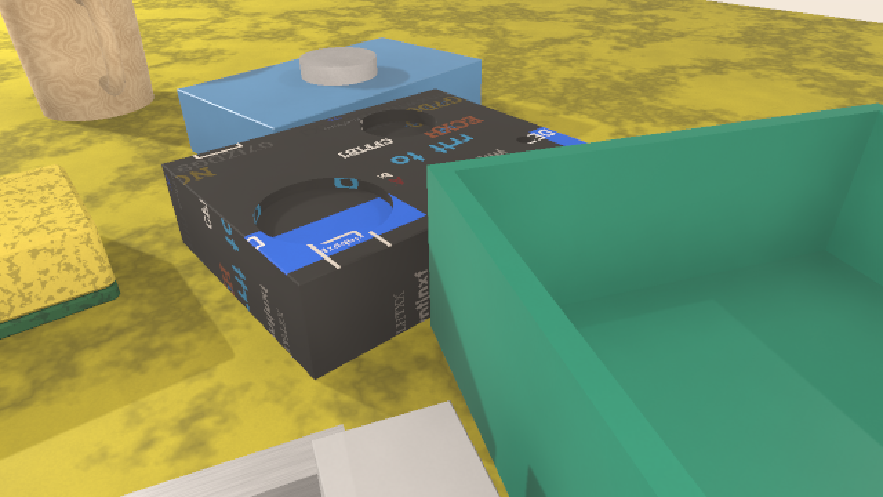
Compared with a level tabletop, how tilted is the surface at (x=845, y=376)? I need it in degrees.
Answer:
0 deg.
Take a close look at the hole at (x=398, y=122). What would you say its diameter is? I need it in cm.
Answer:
3.8 centimeters.
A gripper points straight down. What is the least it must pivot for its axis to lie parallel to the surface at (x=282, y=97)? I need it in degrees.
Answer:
90 deg.
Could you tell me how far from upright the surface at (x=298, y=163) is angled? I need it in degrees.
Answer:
90 deg.
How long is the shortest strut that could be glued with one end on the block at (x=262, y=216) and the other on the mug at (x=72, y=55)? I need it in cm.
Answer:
16.1 centimeters.
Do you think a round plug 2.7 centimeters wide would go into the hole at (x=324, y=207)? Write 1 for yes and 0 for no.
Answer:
1
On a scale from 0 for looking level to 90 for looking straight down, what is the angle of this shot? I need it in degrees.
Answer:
32 deg.
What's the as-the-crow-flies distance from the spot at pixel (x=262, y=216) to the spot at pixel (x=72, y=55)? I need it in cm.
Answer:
26.4 centimeters.
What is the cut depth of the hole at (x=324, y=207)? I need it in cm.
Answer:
0.4 centimeters.
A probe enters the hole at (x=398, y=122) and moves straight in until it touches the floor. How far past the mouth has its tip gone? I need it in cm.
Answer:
0.7 centimeters.
